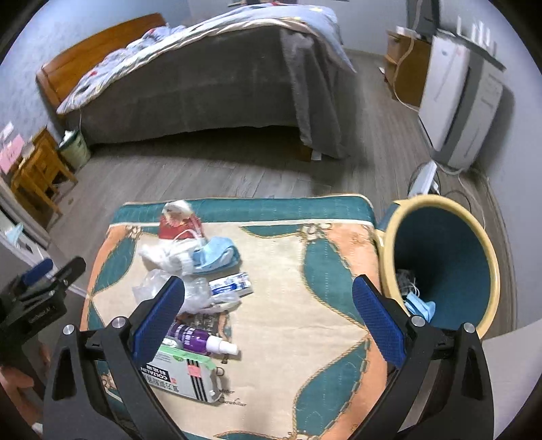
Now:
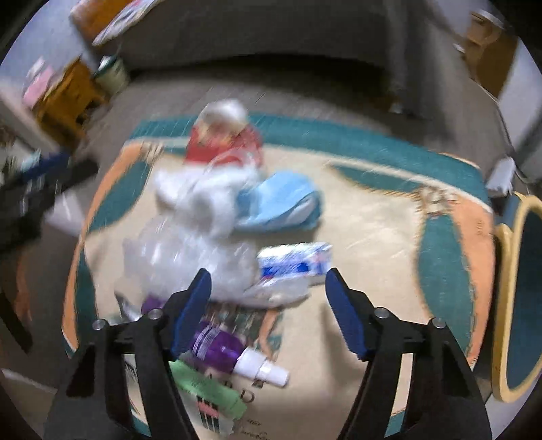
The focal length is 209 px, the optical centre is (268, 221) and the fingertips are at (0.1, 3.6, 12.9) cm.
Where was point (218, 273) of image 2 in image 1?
[188, 295]
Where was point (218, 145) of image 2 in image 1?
[178, 226]
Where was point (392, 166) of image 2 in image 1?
[281, 219]
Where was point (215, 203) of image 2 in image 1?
[182, 260]
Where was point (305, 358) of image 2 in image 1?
[247, 338]
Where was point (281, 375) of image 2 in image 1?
[233, 347]
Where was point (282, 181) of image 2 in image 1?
[215, 243]
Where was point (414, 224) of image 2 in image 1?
[298, 250]
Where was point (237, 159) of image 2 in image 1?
[190, 233]
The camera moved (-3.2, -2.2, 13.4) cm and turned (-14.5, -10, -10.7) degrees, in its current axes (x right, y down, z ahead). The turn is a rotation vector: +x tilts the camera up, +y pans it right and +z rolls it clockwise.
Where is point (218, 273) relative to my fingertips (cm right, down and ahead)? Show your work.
In image 1: (188, 295)
Lens distortion: too large to triangulate
Depth by eye: about 14.0 cm
Right of the camera = (x - centre x) * depth / focal length = (218 - 268) * 14.0 / 209 = -3.3 cm
Down from the camera = (y - centre y) * depth / focal length = (273 - 221) * 14.0 / 209 = 3.5 cm
From the fingertips = (right, down, depth) - fingertips = (-3.3, 3.5, 14.0) - (0.1, 3.6, 12.9) = (-3.4, -0.1, 1.1) cm
Between the fingers? maybe
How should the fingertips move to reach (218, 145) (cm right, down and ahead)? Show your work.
In image 1: (178, 226)
Lens distortion: too large to triangulate
Depth by eye: about 17.8 cm
Right of the camera: about -4.5 cm
Down from the camera: about -6.9 cm
From the fingertips = (right, down, depth) - fingertips = (-4.5, -6.9, 17.8) - (0.1, 3.6, 12.9) = (-4.6, -10.5, 4.9) cm
Between the fingers? no
